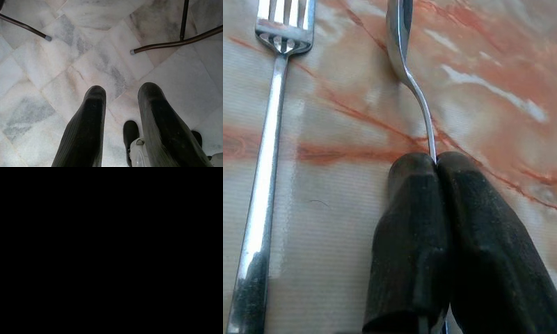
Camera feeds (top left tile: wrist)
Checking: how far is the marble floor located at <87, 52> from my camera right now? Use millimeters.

710 millimeters.

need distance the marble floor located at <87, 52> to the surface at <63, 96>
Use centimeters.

24.4 centimeters.

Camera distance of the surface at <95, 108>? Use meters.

0.073 meters.

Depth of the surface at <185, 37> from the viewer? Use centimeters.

70.0 centimeters.

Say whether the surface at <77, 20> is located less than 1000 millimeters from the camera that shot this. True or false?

True.

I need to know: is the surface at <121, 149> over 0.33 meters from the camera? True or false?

True.

